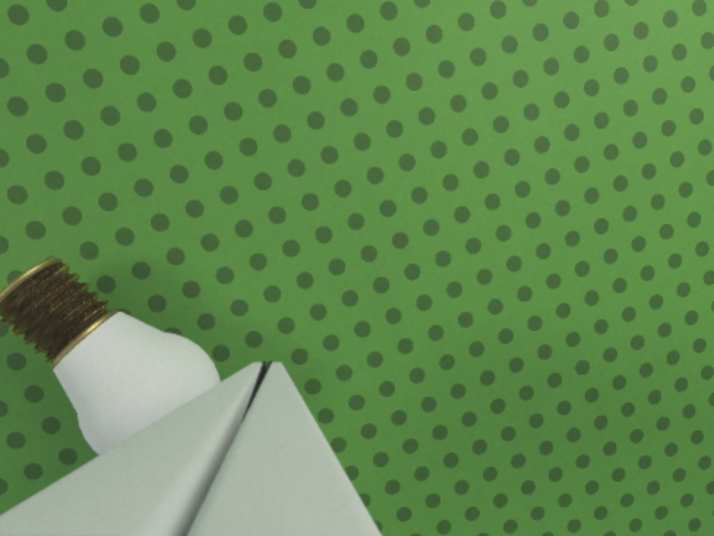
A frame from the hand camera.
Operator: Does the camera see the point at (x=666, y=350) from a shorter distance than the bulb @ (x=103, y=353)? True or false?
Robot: false
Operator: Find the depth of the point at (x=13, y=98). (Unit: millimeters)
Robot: 164 mm
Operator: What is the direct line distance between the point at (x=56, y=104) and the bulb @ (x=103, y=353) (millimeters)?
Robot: 90 mm
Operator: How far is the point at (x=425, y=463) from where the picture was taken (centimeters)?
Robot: 20.0 cm
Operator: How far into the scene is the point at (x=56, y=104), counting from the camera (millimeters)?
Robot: 166 mm
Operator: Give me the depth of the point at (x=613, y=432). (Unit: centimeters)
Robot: 21.1 cm
